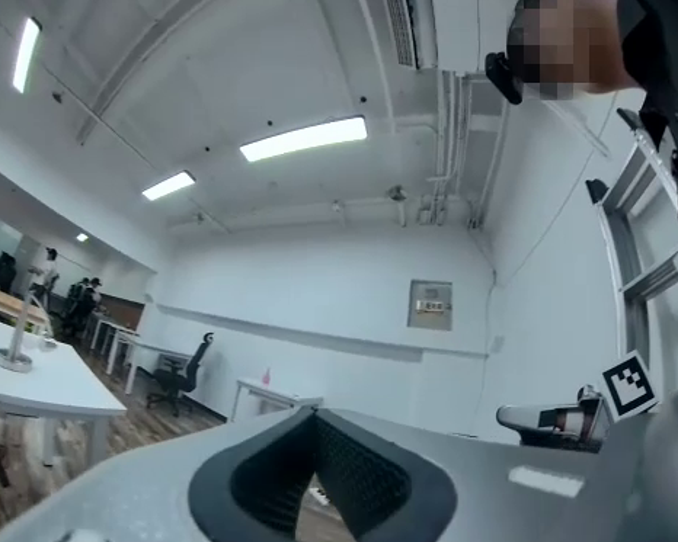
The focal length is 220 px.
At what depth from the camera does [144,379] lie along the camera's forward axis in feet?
8.486

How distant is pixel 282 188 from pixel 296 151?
631mm

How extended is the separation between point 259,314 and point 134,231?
10.500 feet

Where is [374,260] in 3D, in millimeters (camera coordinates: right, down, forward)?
(434, -127, 2686)

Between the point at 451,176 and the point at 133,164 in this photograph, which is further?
the point at 133,164

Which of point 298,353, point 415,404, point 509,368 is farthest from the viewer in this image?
point 298,353

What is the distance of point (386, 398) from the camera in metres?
2.011

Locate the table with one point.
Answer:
(60, 387)

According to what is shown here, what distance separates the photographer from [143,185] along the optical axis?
10.011ft

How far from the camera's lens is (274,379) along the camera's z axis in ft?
7.825

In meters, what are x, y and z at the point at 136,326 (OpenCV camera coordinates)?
(-4.290, 1.066, 3.398)

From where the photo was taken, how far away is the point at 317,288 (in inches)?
106.81

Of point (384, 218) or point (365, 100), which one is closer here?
point (365, 100)

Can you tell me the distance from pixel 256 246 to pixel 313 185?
1322mm

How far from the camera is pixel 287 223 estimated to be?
333.6cm

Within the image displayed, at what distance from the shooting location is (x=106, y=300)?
4.091m

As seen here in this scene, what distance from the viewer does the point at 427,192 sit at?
7.890 ft

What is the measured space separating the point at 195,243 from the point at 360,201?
338.9cm
